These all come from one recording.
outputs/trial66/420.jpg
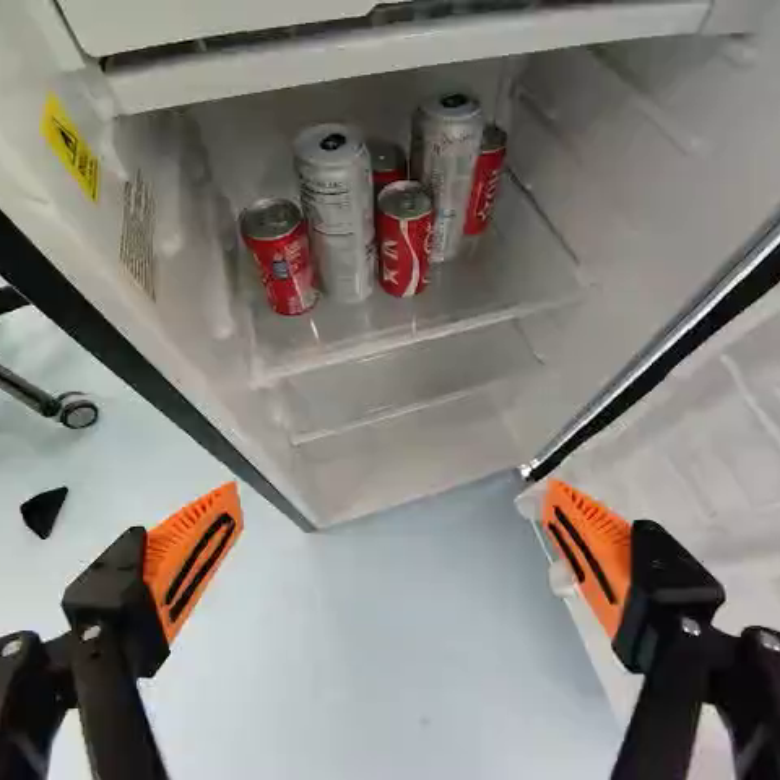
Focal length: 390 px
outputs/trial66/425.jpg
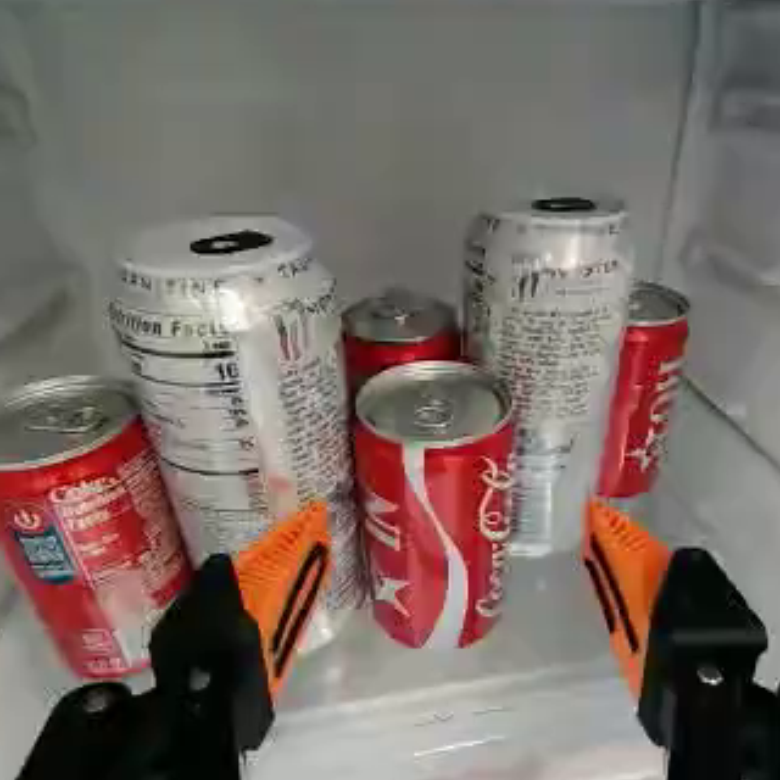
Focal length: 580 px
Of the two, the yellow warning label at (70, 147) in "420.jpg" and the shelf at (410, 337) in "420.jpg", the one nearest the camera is the yellow warning label.
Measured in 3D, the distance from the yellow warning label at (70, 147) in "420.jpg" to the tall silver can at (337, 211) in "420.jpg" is 20.4 centimeters.
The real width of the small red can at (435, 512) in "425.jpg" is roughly 5.2 centimeters.
